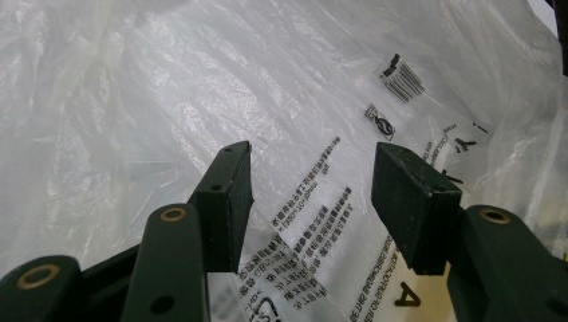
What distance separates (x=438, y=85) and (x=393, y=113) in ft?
0.155

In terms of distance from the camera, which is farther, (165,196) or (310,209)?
(310,209)

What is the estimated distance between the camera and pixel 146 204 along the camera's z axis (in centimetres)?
10.6

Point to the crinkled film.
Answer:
[201, 86]

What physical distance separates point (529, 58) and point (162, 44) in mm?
218

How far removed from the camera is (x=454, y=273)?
0.073 meters

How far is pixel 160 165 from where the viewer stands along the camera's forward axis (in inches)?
4.44

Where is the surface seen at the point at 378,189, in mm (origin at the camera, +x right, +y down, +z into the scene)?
(33, 10, 102)

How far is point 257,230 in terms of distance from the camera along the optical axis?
117mm

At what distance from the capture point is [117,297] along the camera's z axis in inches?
2.41

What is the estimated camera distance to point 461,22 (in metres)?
0.188

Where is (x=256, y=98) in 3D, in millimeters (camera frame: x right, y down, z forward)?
(-13, -31, 142)

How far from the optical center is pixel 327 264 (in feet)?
0.421

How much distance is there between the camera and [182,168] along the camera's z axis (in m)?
0.116

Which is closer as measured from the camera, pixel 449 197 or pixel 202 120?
pixel 449 197

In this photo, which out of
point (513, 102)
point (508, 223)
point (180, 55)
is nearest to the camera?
point (508, 223)

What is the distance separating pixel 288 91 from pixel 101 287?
117mm
